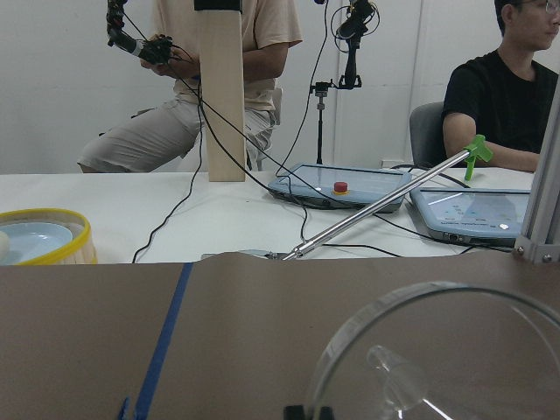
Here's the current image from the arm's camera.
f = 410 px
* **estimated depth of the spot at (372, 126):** 86.0 inches
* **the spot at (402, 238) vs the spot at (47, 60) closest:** the spot at (402, 238)
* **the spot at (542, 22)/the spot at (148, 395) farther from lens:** the spot at (542, 22)
